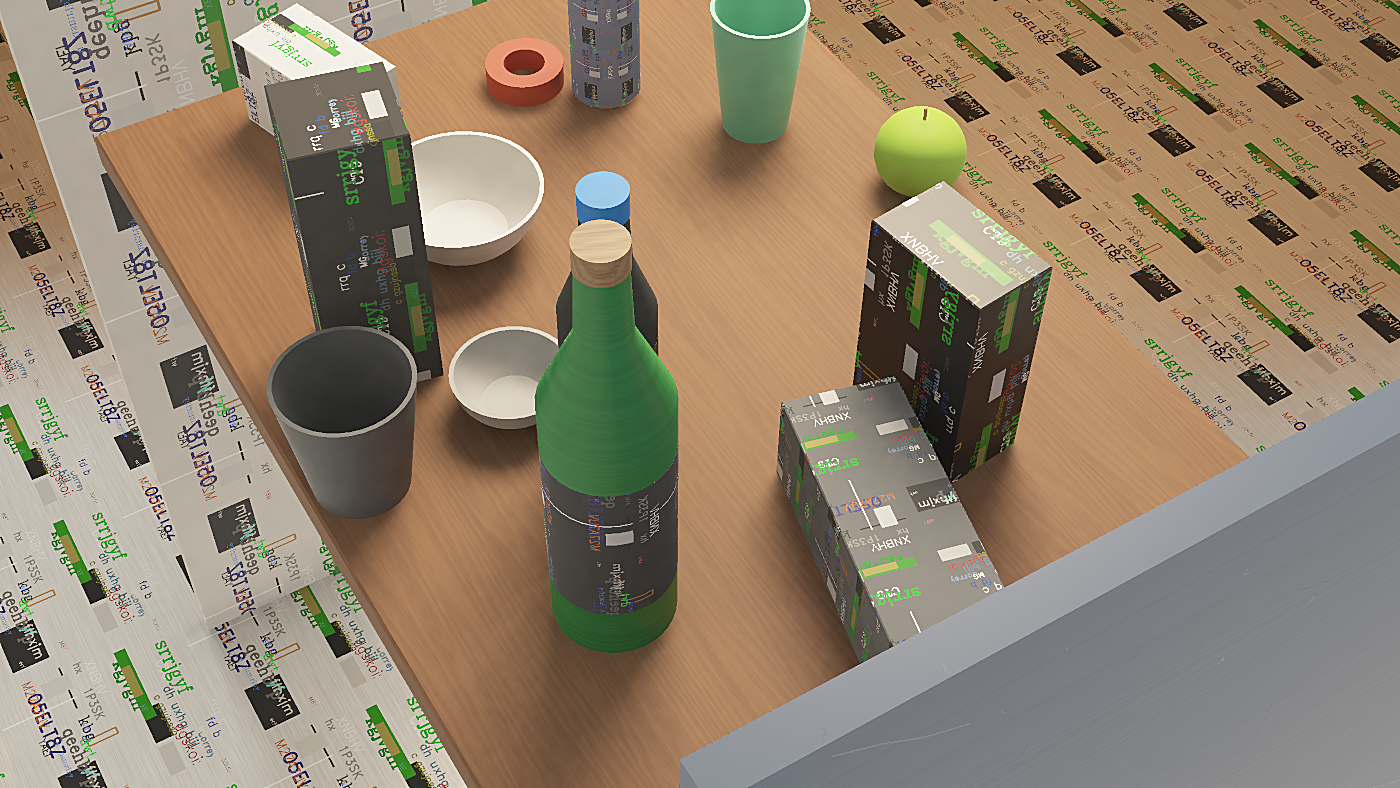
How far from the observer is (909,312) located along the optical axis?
1.107 metres

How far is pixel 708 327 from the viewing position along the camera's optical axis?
1257 millimetres

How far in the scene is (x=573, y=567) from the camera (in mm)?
1027

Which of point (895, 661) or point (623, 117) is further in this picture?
point (623, 117)

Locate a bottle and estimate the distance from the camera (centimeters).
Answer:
(608, 459), 94.6 centimeters

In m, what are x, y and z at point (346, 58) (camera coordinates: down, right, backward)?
(-0.243, -0.256, -1.325)

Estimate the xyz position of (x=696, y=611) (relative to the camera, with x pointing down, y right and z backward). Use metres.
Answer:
(0.131, -0.002, -1.102)

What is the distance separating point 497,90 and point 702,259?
23.3 centimetres

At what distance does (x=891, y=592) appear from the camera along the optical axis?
1029 mm

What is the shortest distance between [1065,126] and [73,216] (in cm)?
162.8

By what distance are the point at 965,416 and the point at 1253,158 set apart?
6.005ft

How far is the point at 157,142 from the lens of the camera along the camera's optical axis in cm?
137.5

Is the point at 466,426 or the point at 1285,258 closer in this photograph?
the point at 466,426

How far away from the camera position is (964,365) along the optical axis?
1085 millimetres

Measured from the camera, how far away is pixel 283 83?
1.093 m

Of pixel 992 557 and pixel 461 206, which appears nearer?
pixel 992 557

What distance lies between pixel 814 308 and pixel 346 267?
33.1 cm

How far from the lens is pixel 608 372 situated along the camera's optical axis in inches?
36.31
